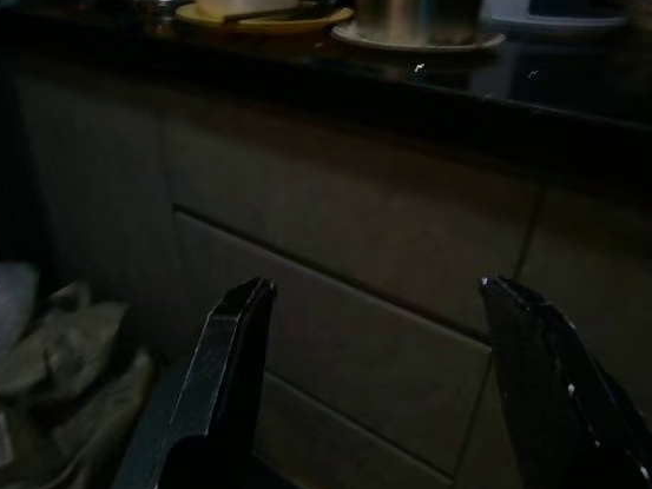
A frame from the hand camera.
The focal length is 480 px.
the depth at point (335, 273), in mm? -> 540 mm
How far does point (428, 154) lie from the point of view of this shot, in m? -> 0.406 m
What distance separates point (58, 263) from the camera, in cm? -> 101.7 cm
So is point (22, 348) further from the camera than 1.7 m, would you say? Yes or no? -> no
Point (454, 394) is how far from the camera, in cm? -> 50.7 cm
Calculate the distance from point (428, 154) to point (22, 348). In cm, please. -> 65.0 cm
